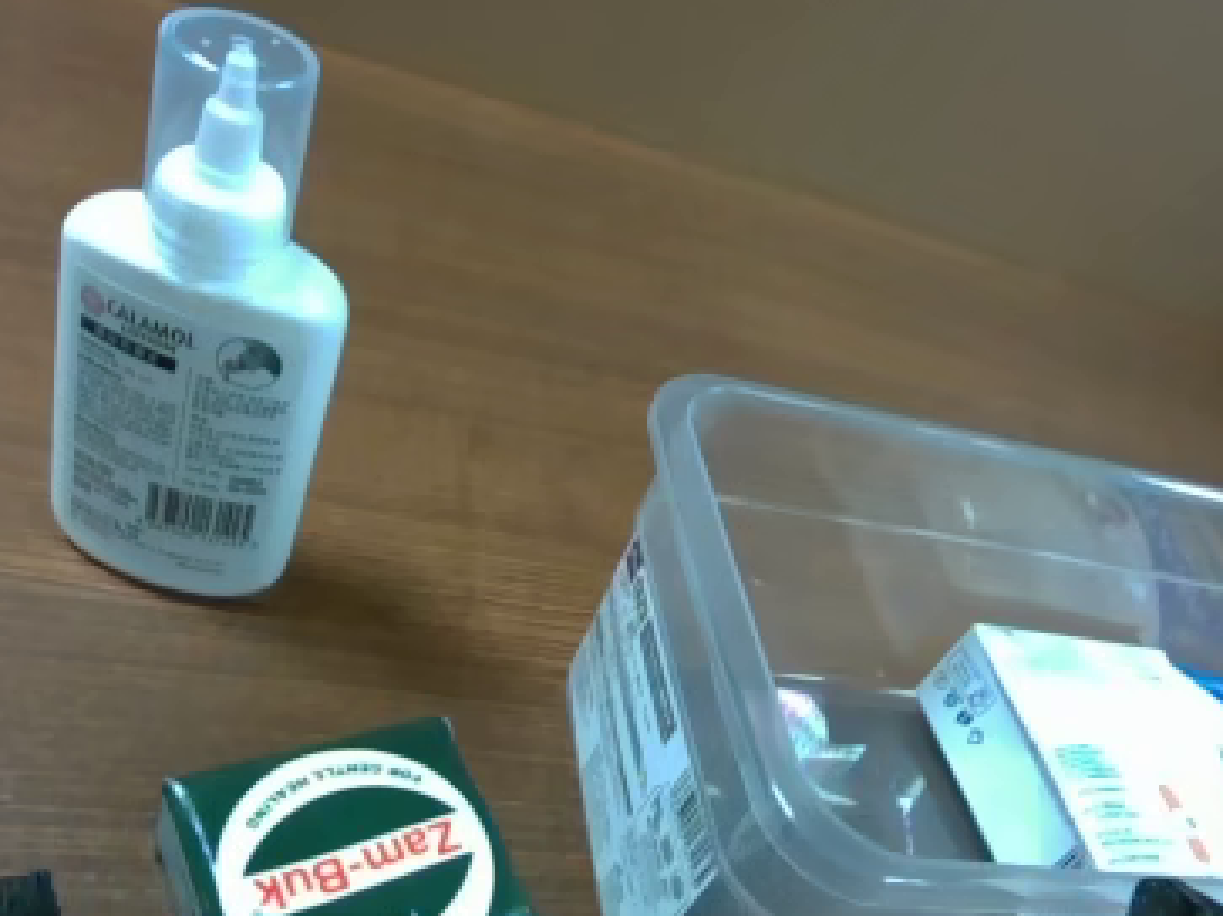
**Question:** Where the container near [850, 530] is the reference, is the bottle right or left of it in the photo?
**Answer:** left

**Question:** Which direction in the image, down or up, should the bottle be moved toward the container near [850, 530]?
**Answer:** down

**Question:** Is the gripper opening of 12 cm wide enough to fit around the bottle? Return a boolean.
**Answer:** True

